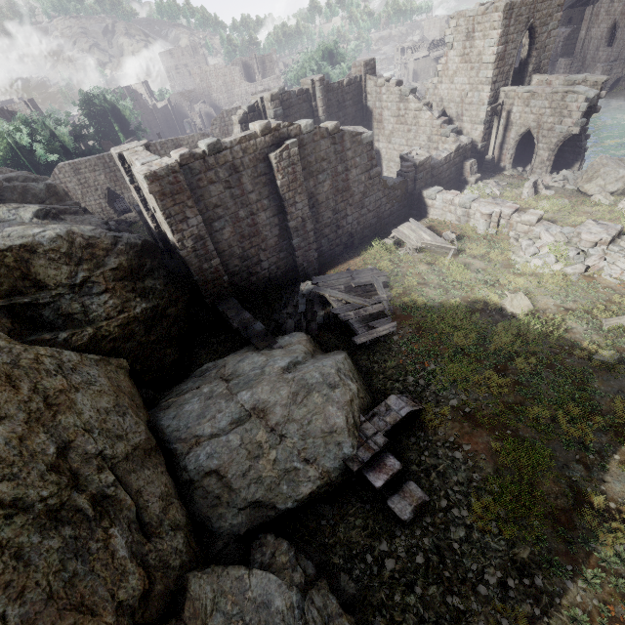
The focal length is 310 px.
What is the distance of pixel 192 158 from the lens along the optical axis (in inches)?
455

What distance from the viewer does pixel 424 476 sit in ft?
27.3

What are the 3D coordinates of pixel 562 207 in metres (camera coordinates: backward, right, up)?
(-17.72, 14.20, 5.95)

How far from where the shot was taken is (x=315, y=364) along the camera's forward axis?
383 inches

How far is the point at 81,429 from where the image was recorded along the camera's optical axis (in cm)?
716

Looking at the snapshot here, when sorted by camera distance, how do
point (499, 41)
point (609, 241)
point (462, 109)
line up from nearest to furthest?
point (609, 241)
point (499, 41)
point (462, 109)

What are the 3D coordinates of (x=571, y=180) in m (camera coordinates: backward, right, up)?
(-20.27, 16.81, 8.58)

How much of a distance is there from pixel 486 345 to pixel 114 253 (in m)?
13.7

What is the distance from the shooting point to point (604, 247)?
43.6ft

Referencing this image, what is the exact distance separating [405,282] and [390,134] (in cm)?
1648

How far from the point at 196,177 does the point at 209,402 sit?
8396 mm

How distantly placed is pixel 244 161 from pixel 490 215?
12758mm

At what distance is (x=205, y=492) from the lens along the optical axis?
27.1 feet

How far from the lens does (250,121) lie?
69.2 feet

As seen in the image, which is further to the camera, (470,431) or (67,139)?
(67,139)

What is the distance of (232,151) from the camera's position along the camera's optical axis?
12.3 meters

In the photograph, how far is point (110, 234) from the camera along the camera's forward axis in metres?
11.3

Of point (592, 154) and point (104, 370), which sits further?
point (592, 154)

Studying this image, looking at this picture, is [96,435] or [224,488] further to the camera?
[224,488]

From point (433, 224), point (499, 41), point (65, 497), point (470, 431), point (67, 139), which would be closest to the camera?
point (65, 497)

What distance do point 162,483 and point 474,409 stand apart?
887cm

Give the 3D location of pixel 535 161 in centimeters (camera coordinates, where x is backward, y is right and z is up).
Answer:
(-2248, 1606, 1086)

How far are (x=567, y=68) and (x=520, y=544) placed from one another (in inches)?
2683
